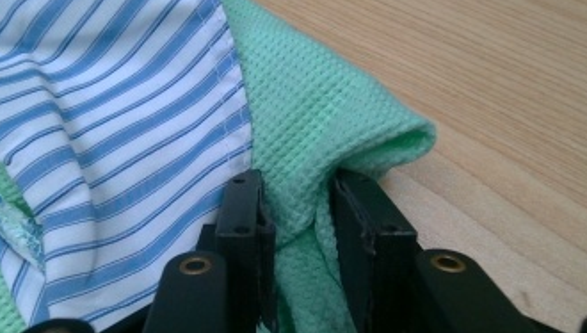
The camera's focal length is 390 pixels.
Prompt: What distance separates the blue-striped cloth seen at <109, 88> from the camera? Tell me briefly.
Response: 12 centimetres or so.

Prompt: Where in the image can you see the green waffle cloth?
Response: <315, 114>

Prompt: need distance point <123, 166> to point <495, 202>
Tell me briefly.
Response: The distance is about 11 centimetres.

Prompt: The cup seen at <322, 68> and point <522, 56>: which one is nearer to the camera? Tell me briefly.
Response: This photo doesn't show any cup.

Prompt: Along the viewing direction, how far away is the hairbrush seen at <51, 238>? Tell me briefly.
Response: I can't see the hairbrush here.

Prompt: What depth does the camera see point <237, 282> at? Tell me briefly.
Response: 7 centimetres.

